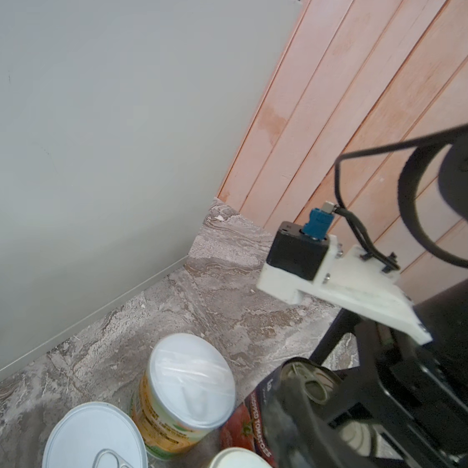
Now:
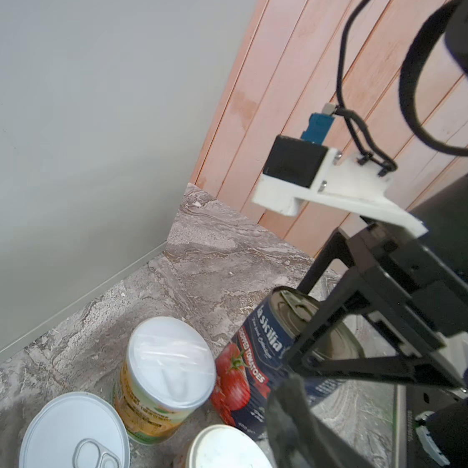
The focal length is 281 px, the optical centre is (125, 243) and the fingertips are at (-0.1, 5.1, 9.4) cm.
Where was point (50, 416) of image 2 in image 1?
[71, 423]
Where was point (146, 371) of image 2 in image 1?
[167, 387]
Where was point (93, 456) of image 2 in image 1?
[112, 467]
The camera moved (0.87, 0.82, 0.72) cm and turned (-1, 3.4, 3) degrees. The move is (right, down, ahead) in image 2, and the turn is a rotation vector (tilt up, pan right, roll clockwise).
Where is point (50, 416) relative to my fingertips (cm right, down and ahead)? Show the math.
In image 1: (71, 423)
Lens distortion: small
Without the rotation = (71, 423) rotated by (1, -3.4, -3) degrees = (64, 421)
Parallax in x = 64 − 50 = 14 px
Pixels from centre = 64 − 125 = -61 px
Depth = (focal length × move right − pixels from centre × move ahead) ÷ parallax = (281 × 0.87 − (-61) × 0.72) ÷ 14 = (244.47 − (-43.92)) ÷ 14 = 288.39 ÷ 14 = 20.6 cm
Right of the camera ≈ -5.5 cm
Down from the camera ≈ 11.8 cm
Offset = (right, down, depth) − fingertips = (-5.5, 11.8, 20.6) − (-0.1, 5.1, 9.4) = (-5.4, 6.7, 11.2) cm
Between the fingers? no
